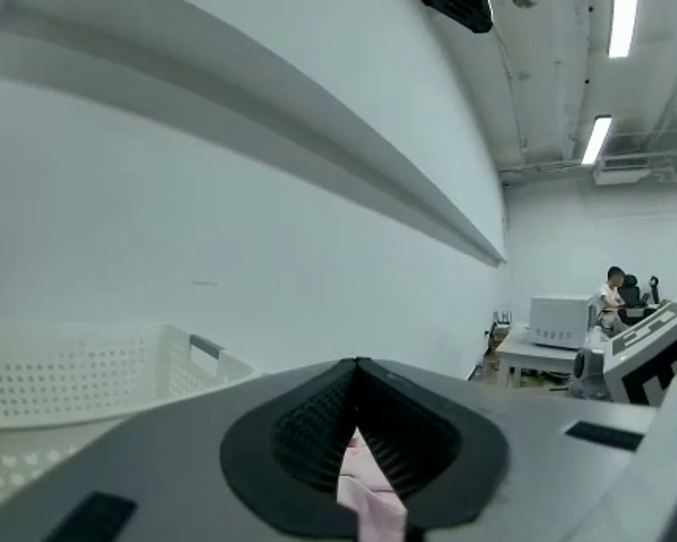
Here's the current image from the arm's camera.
- the surface at (561, 213) range from camera: 3116 mm
- foreground pick, the surface at (457, 341) vs the surface at (178, 235): The surface at (178, 235)
- lens-to-surface at (400, 109) distance: 681 mm
- farther one between the surface at (367, 125) and the surface at (532, 208): The surface at (532, 208)
- measured depth of the surface at (389, 191): 924 mm
